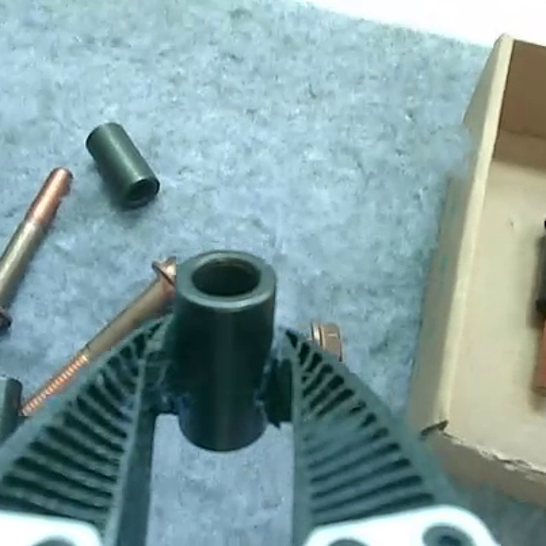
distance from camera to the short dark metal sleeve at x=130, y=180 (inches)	9.5
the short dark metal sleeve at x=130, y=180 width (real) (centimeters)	1.8
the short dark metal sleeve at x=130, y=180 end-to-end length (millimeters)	37
